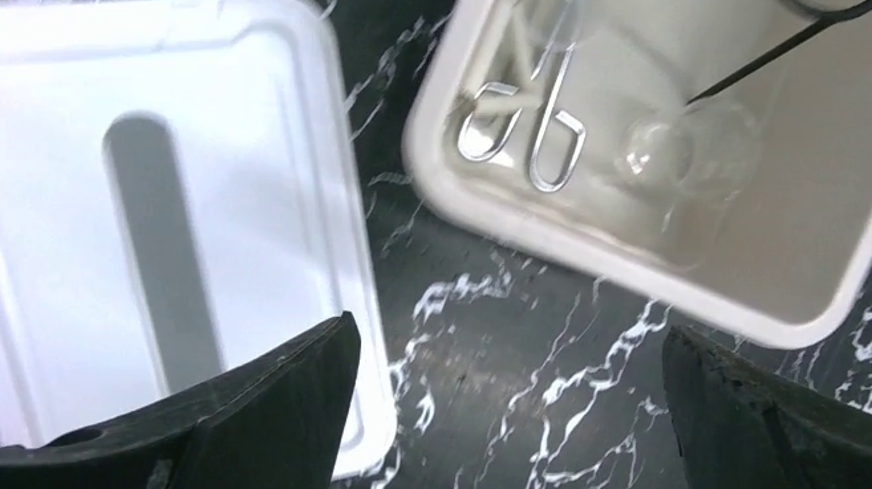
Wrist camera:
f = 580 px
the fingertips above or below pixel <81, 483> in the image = above
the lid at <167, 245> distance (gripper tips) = 25.5 cm
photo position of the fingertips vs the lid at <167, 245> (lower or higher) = lower
